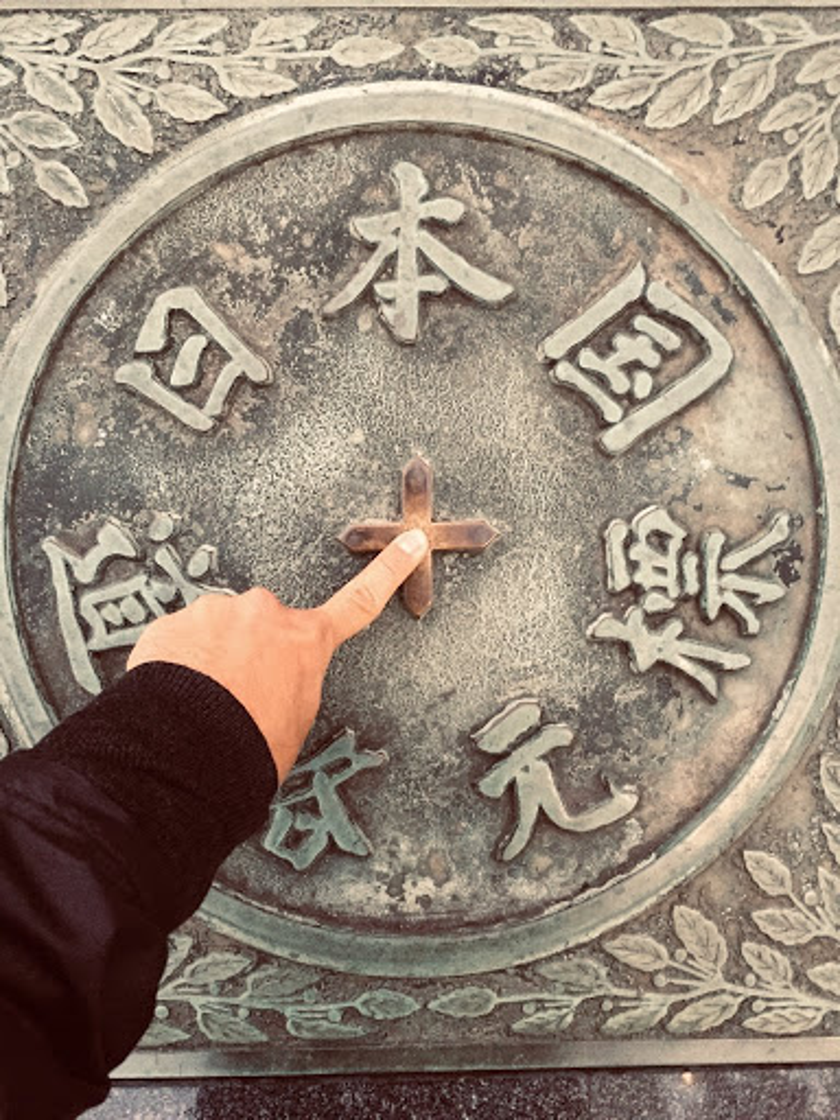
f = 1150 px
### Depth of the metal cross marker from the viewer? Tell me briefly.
In this image, the depth of the metal cross marker is roughly 66.7 cm.

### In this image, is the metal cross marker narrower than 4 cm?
no

